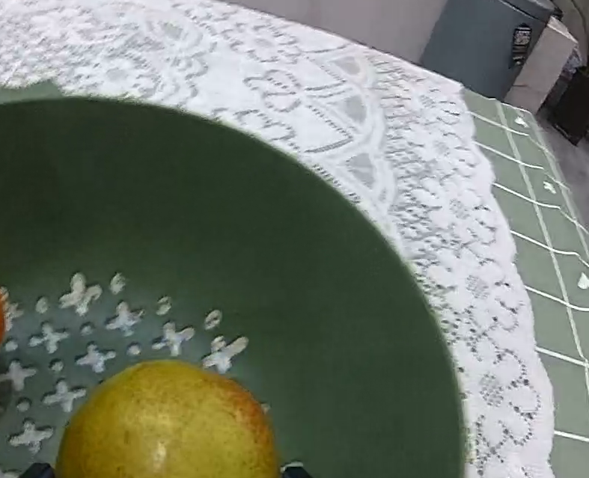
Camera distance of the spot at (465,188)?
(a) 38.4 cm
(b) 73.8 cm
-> a
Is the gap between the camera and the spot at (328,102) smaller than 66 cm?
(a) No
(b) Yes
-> b
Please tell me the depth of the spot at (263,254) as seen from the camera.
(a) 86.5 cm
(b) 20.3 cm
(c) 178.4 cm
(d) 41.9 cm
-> b
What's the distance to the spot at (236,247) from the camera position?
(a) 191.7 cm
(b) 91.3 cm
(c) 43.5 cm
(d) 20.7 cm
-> d
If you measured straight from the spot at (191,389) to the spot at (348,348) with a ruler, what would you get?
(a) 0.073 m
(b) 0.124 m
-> a
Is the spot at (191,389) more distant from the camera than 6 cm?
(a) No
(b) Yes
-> b
